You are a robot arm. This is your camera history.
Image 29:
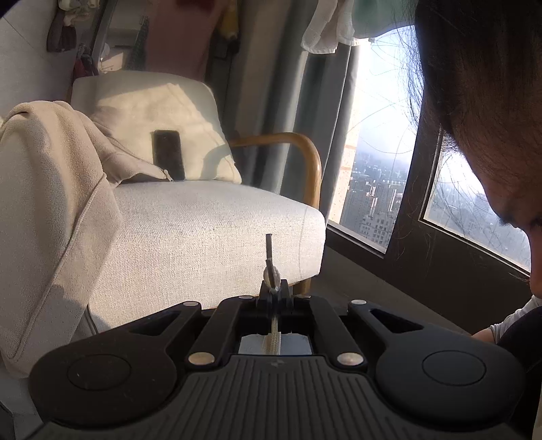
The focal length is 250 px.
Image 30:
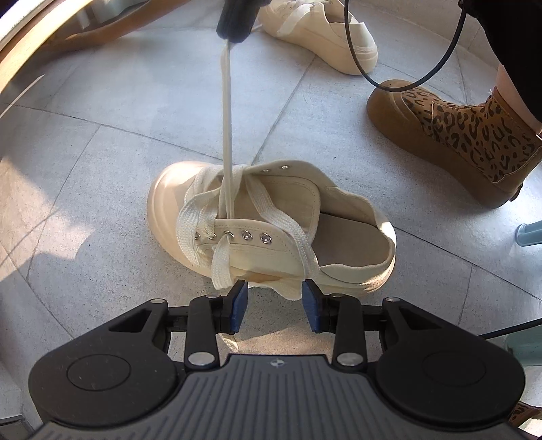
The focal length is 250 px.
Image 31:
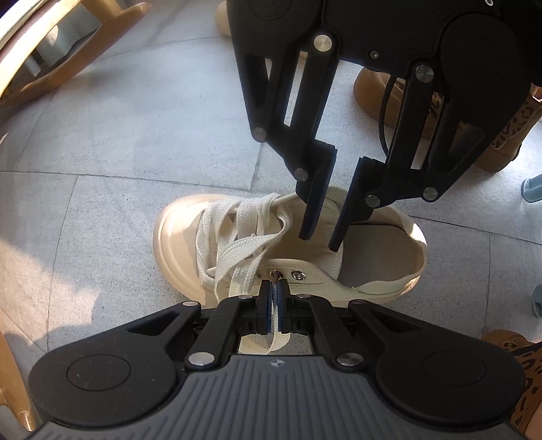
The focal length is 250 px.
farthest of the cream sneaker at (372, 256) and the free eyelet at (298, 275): cream sneaker
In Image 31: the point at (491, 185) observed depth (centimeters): 26.0
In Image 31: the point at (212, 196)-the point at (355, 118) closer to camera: point at (212, 196)
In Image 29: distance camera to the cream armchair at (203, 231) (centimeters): 37.6
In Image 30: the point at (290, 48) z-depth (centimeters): 37.1
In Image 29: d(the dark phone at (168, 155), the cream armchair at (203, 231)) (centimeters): 33.0
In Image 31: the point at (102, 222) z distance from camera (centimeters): 28.0
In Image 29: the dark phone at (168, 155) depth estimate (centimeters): 59.2
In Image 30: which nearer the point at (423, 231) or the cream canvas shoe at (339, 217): cream canvas shoe at (339, 217)
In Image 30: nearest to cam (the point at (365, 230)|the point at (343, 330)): point at (343, 330)
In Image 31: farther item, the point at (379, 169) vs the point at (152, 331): point at (379, 169)
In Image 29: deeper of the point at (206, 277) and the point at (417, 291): point at (417, 291)
